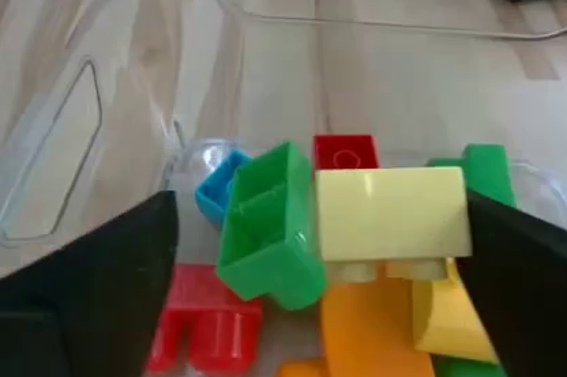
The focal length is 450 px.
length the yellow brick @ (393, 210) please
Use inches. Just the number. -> 1.2
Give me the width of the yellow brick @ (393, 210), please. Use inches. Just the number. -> 0.7
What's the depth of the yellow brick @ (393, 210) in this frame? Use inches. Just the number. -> 3.7
